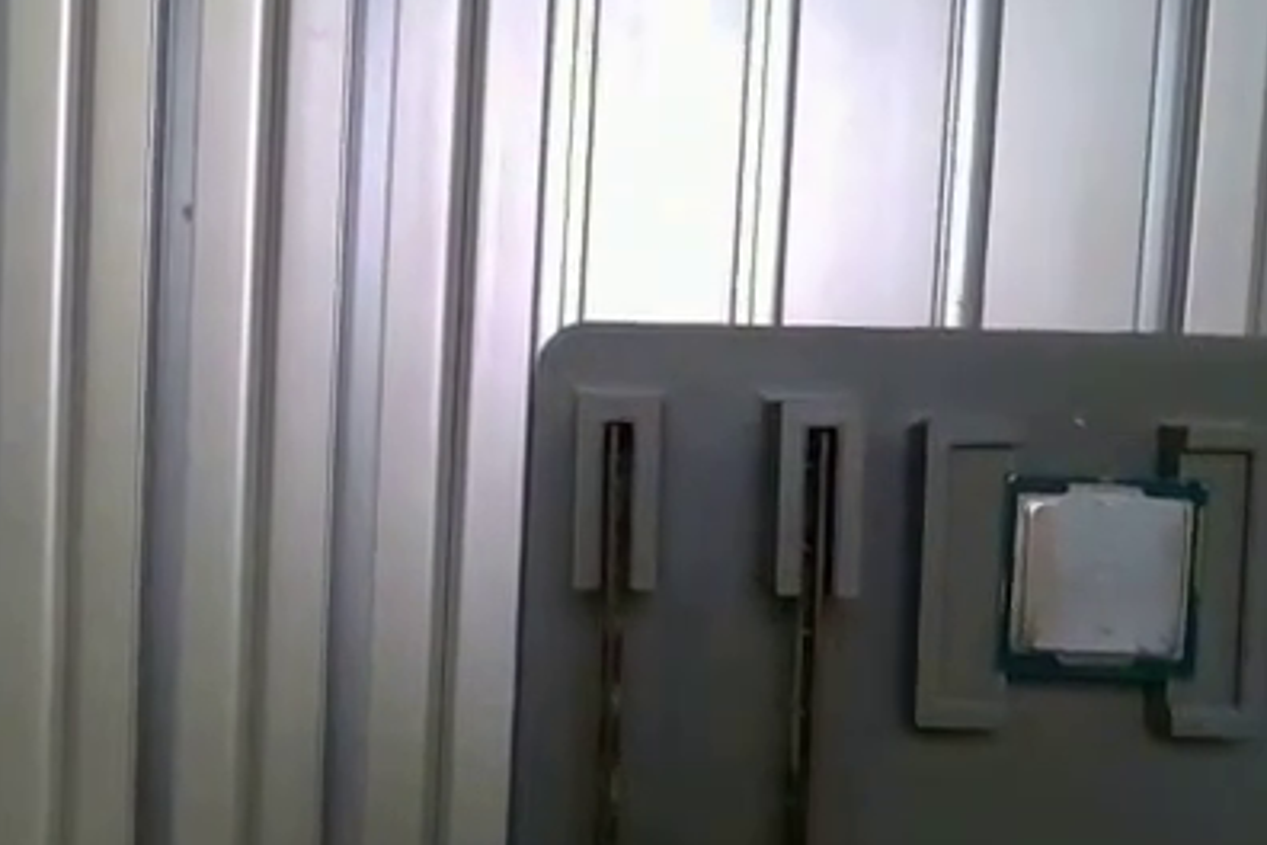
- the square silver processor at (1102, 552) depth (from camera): 0.230 m.
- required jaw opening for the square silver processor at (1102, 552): 0.032 m.
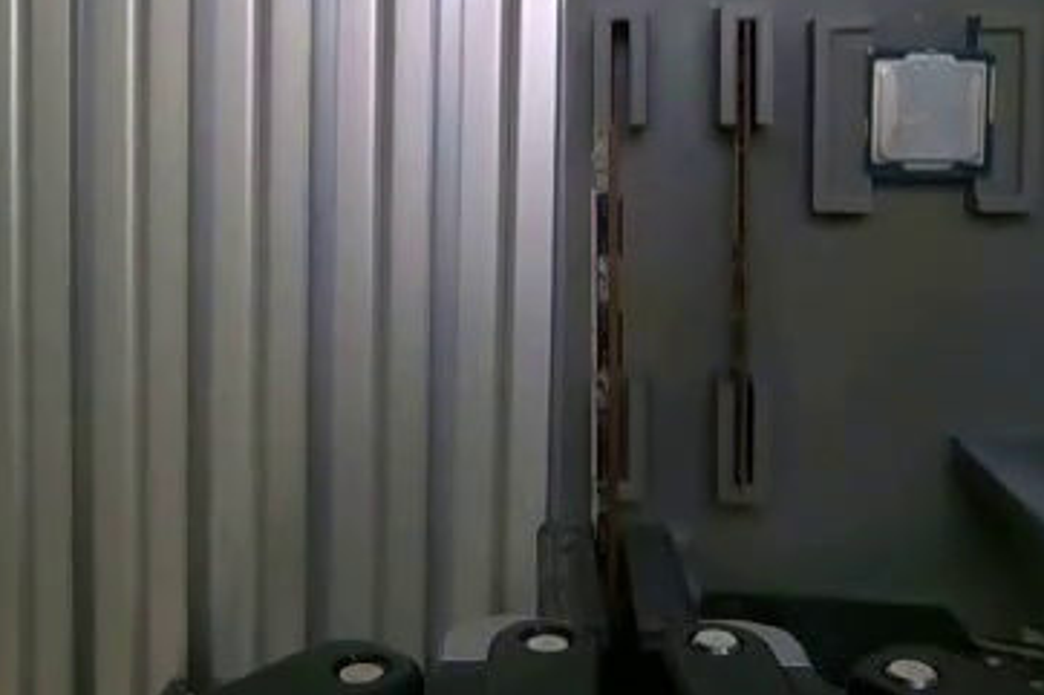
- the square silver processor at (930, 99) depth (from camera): 0.326 m.
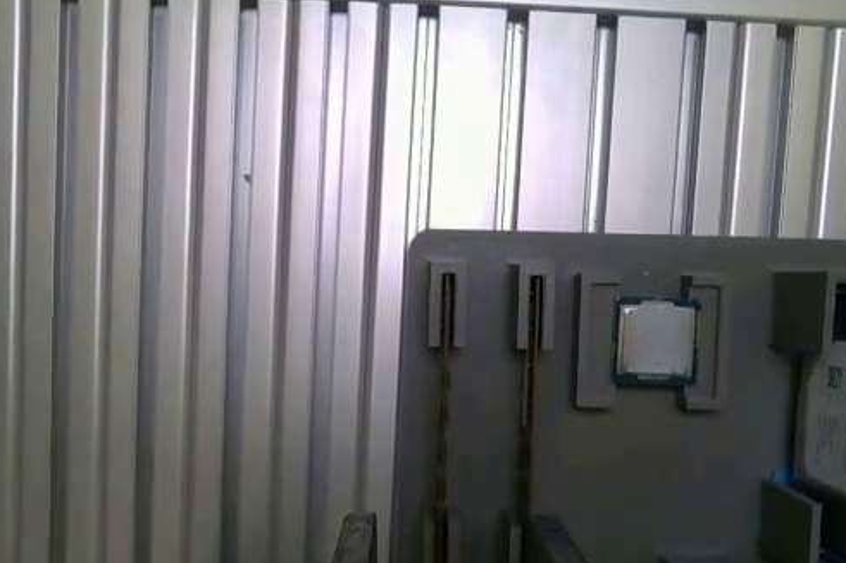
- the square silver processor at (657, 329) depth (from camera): 0.285 m.
